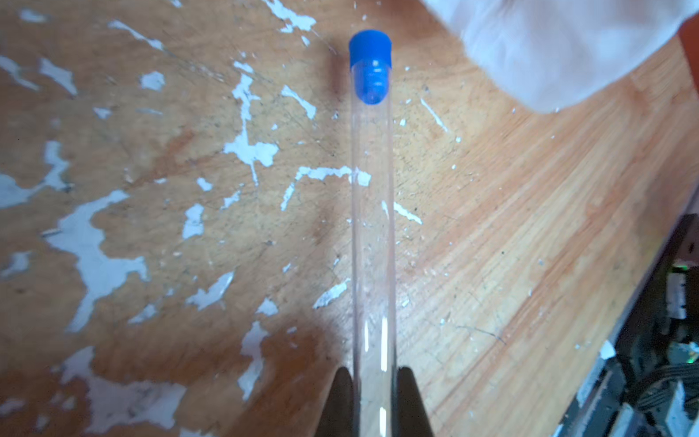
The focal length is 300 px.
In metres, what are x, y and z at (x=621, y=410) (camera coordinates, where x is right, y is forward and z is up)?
(0.192, 0.191, -0.127)

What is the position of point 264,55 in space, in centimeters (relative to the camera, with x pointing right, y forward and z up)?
(-3.1, 11.6, 5.8)

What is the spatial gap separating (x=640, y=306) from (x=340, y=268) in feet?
0.819

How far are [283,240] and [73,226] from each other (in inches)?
2.24

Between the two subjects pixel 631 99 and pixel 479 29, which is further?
pixel 631 99

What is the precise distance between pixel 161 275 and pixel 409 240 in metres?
0.092

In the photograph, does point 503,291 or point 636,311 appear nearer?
point 503,291

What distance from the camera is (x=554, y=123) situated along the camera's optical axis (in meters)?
0.187

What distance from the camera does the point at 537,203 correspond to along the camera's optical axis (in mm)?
172

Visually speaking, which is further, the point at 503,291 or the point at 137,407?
the point at 503,291

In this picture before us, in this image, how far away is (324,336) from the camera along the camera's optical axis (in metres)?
0.114

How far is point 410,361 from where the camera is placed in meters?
0.128

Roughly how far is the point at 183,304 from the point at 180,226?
0.90 inches

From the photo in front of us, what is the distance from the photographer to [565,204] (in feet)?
0.602

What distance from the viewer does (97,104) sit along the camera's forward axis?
0.096 metres

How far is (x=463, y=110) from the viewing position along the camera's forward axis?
0.506 feet

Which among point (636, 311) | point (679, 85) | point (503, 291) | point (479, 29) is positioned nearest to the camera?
point (479, 29)

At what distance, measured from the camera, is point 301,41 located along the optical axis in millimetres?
122

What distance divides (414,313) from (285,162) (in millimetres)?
81

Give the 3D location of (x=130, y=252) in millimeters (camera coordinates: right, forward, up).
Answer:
(-64, 95, -9)

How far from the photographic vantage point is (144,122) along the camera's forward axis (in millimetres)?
100

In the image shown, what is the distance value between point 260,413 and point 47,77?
4.44 inches

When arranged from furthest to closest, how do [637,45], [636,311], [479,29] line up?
[636,311], [479,29], [637,45]
